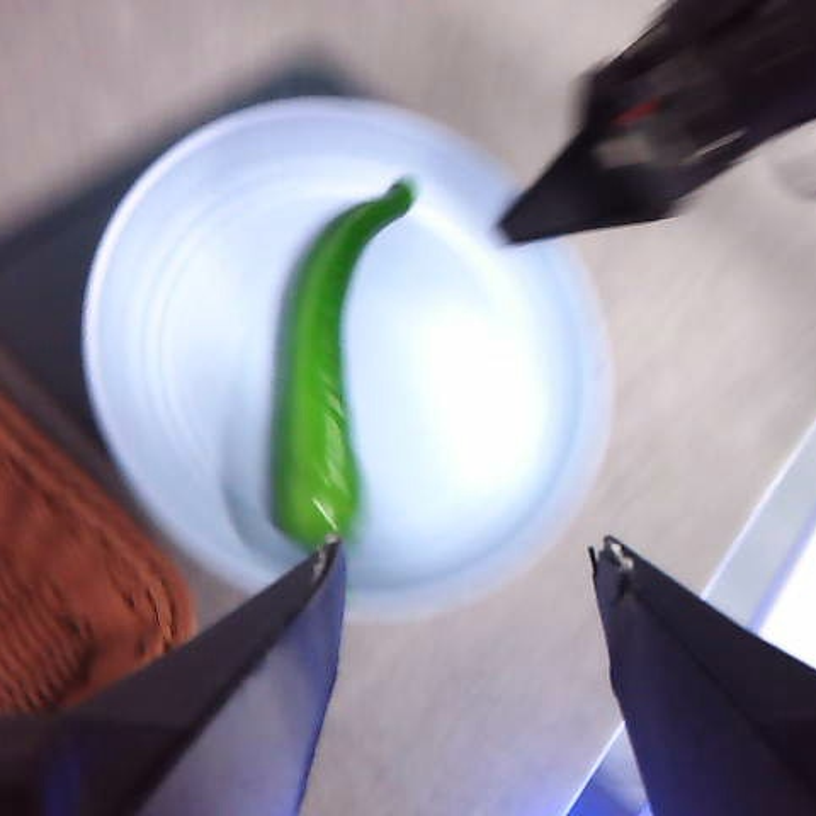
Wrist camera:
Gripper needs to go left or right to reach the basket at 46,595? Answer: left
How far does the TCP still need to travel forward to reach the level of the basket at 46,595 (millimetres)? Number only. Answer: 172
